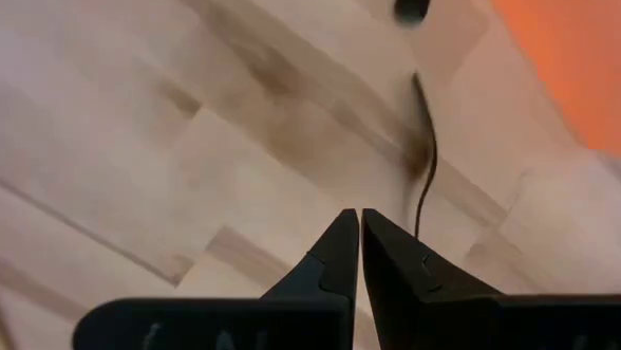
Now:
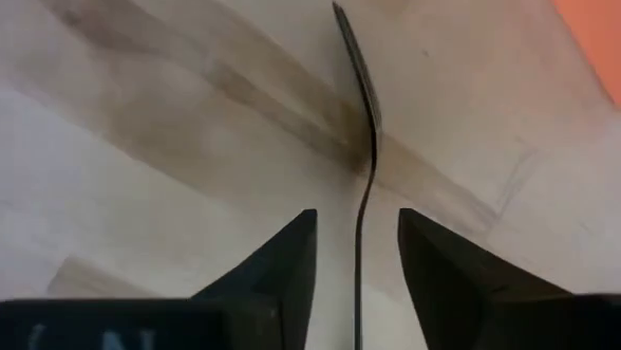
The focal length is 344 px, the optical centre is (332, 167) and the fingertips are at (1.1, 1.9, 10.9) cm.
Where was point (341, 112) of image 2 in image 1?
[409, 138]
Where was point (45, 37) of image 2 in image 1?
[238, 81]
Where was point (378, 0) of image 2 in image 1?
[440, 73]
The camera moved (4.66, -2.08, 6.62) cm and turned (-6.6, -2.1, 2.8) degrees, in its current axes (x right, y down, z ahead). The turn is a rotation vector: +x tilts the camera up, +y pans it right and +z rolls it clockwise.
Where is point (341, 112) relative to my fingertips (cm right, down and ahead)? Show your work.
In image 1: (409, 138)
Lens distortion: small
With the camera's turn undone = (409, 138) rotated by (6.6, 2.1, -2.8) degrees = (421, 93)
Shift in x = 421 - 341 = 80 px
Pixels from centre = 421 - 332 = 89 px
Depth = (focal length × move right - pixels from centre × move ahead) / shift = (344 × 4.66 - 89 × 6.62) / 80 = (1603.04 - 589.18) / 80 = 1013.86 / 80 = 12.7 cm
Right of the camera = (x - centre x) × depth / focal length = (341 - 332) × 12.7 / 344 = 0.3 cm
Down from the camera = (y - centre y) × depth / focal length = (112 - 167) × 12.7 / 344 = -2.0 cm
Offset = (right, down, depth) - fingertips = (0.3, -2.0, 12.7) - (1.1, 1.9, 10.9) = (-0.8, -3.9, 1.8) cm
Would the fingertips close on that exact spot? no
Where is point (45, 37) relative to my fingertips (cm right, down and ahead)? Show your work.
In image 1: (238, 81)
Lens distortion: small
With the camera's turn undone = (238, 81) rotated by (6.6, 2.1, -2.8) degrees = (243, 43)
Shift in x = 243 - 45 = 198 px
Pixels from centre = 243 - 332 = -89 px
Depth = (focal length × move right - pixels from centre × move ahead) / shift = (344 × 4.66 - (-89) × 6.62) / 198 = (1603.04 - (-589.18)) / 198 = 2192.22 / 198 = 11.1 cm
Right of the camera = (x - centre x) × depth / focal length = (45 - 332) × 11.1 / 344 = -9.3 cm
Down from the camera = (y - centre y) × depth / focal length = (37 - 167) × 11.1 / 344 = -4.2 cm
Offset = (right, down, depth) - fingertips = (-9.3, -4.2, 11.1) - (1.1, 1.9, 10.9) = (-10.4, -6.1, 0.2) cm
Would the fingertips close on that exact spot? no
